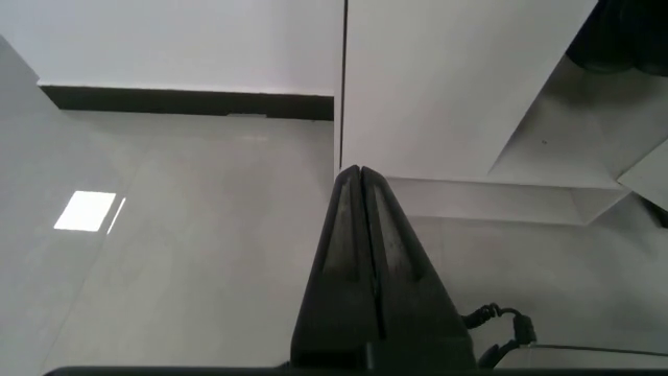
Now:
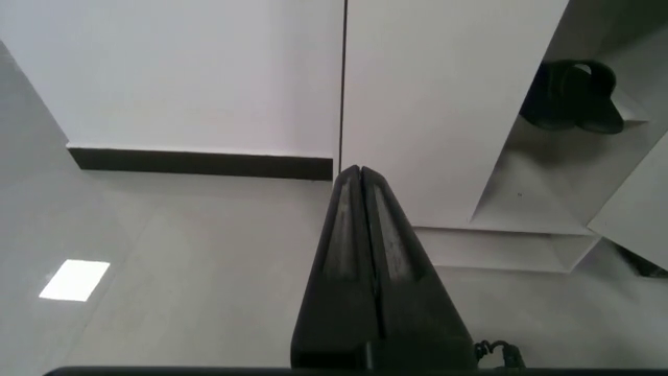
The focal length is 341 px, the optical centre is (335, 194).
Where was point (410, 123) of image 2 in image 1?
[428, 66]
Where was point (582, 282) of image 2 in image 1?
[599, 235]
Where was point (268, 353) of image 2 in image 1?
[270, 307]
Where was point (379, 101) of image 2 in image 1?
[391, 38]
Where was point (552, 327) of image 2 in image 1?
[562, 282]
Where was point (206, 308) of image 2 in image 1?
[204, 262]
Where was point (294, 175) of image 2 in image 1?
[294, 115]
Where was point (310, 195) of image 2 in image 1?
[311, 137]
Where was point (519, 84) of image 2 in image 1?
[572, 15]
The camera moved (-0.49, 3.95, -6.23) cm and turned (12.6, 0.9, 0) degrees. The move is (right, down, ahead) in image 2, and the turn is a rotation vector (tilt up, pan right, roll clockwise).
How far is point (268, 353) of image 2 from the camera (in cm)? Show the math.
Match in image 1: (270, 307)
Lens distortion: small
Corrected for the turn = (270, 307) rotated by (-12.6, -0.9, 0) degrees = (257, 399)
Shift in y = 399 - 353 = 46 px
Pixels from centre = 399 - 194 = 205 px
Depth = (focal length × move down - pixels from centre × move ahead) / shift = (341 × 3.95 - 205 × (-6.23)) / 46 = (1346.95 - (-1277.15)) / 46 = 2624.1 / 46 = 57.0 cm
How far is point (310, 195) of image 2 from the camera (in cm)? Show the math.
Match in image 1: (311, 137)
Lens distortion: small
Corrected for the turn = (311, 137) rotated by (-12.6, -0.9, 0) degrees = (306, 213)
Shift in y = 213 - 195 = 18 px
Pixels from centre = 213 - 194 = 19 px
Depth = (focal length × move down - pixels from centre × move ahead) / shift = (341 × 3.95 - 19 × (-6.23)) / 18 = (1346.95 - (-118.37)) / 18 = 1465.32 / 18 = 81.4 cm
